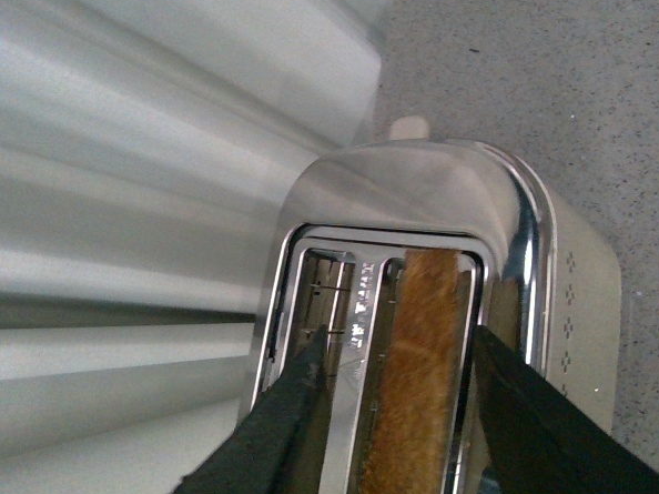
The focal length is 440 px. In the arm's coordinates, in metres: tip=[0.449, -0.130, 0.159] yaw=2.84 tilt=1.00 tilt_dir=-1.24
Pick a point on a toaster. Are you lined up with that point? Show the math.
Toaster: at (540, 276)
Spot straight below the gripper: (532, 338)
Error right in the image ~ 0.004 m
Error up in the image ~ 0.022 m
Image right, in the arm's axes = (cos(yaw), sin(yaw)) = (cos(2.84), sin(2.84)) = (-0.955, 0.297)
Image up, in the arm's axes = (-sin(yaw), cos(yaw)) = (-0.297, -0.955)
Move = error right * image right + error up * image up = 0.004 * (-0.955, 0.297) + 0.022 * (-0.297, -0.955) = (-0.010, -0.020) m
Goal = tip + move = (0.449, -0.130) + (-0.010, -0.020) = (0.439, -0.150) m
Distance to move = sqrt((-0.010)**2 + (-0.020)**2) = 0.022 m
Lined up (within 0.02 m)? 0.022 >= 0.02, so no
